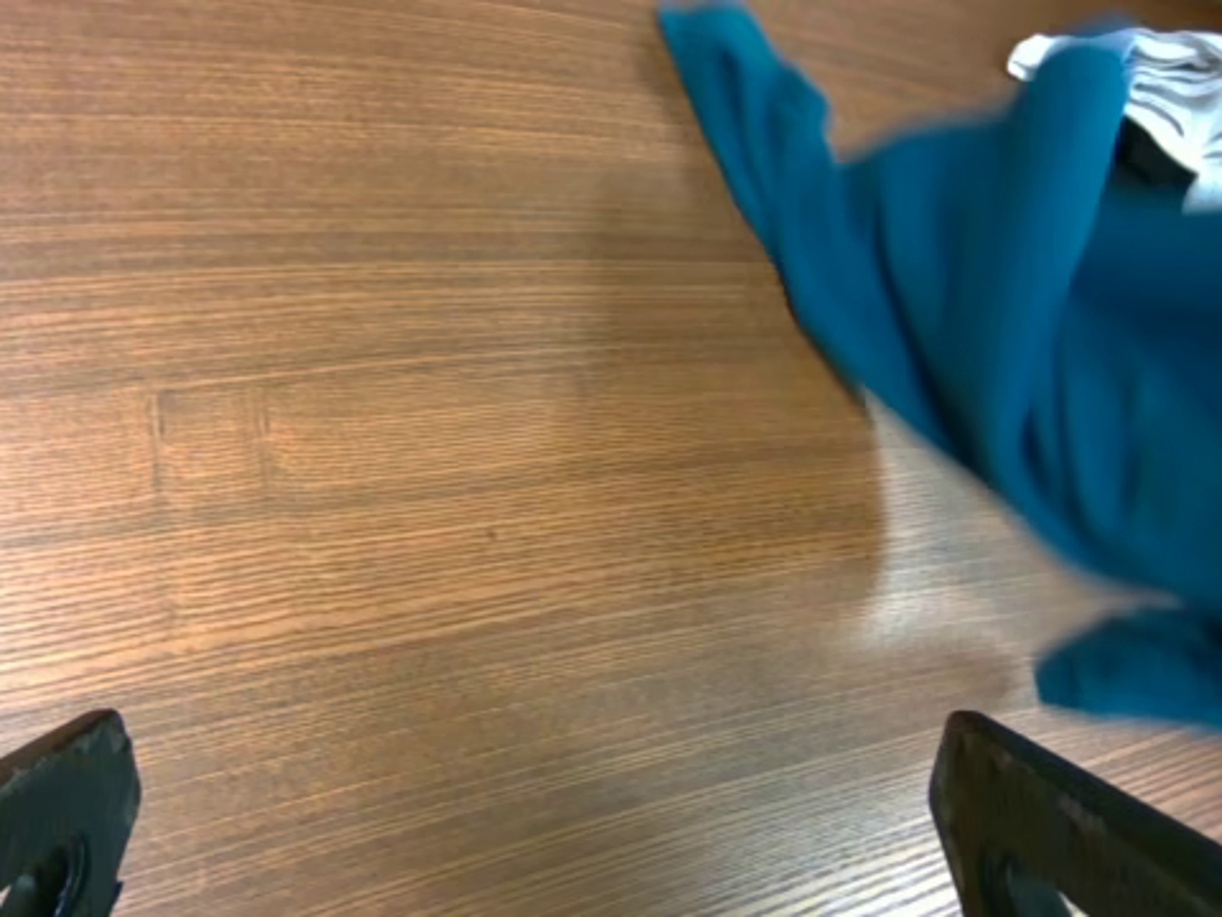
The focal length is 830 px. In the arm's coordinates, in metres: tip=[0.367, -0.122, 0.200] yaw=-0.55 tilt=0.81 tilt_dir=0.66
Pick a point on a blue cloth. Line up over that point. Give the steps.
Blue cloth: pixel (1103, 340)
Going straight down, the gripper lands at: (320, 718)
Gap right in the picture ~ 0.257 m
Gap up in the picture ~ 0.136 m
Picture right, in the arm's axes = (cos(yaw), sin(yaw)) = (cos(-0.55), sin(-0.55)) = (0.853, -0.523)
Picture up, in the arm's axes = (-sin(yaw), cos(yaw)) = (0.523, 0.853)
Move = gap right * picture right + gap up * picture up = 0.257 * (0.853, -0.523) + 0.136 * (0.523, 0.853) = (0.290, -0.018) m
New position = tip + move = (0.367, -0.122) + (0.290, -0.018) = (0.657, -0.140) m
Distance to move = sqrt(0.290**2 + (-0.018)**2) = 0.291 m
Lined up to begin with (within 0.02 m)? 0.291 >= 0.02, so no
